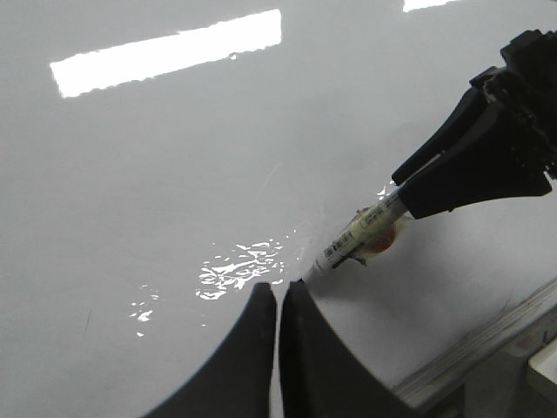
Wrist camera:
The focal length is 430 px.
Q1. How far off is the surface at x=60, y=28 from whoever took this picture?
A1. 27.8 cm

Q2. How far back from the lens is the surface at x=242, y=213?
A2. 28.8 cm

Q3. quick check: the surface at x=338, y=211 or the surface at x=61, y=312 closer to cam?
A3. the surface at x=61, y=312

Q4. depth from camera for the surface at x=43, y=257
A4. 24.1 cm

Q5. Can you tell how far the surface at x=225, y=270 is from the camera?
A5. 27.4 cm

Q6. please estimate depth for the surface at x=484, y=188
A6. 23.3 cm

